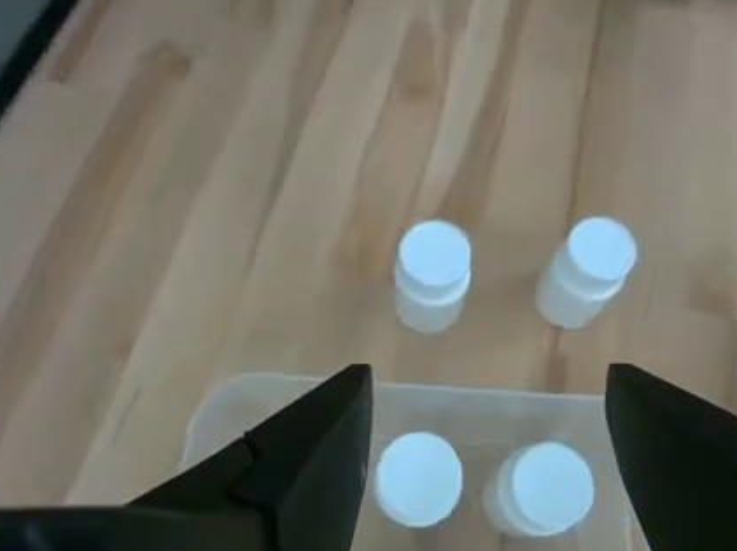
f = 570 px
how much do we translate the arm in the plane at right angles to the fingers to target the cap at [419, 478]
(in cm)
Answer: 2.3 cm left, 9.7 cm down
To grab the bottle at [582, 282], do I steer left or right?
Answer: Right
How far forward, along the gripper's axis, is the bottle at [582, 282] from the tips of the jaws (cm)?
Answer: 18.3 cm
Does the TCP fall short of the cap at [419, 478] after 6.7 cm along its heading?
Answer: Yes
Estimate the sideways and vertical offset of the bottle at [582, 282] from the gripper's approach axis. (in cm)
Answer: 5.8 cm right, 4.1 cm down
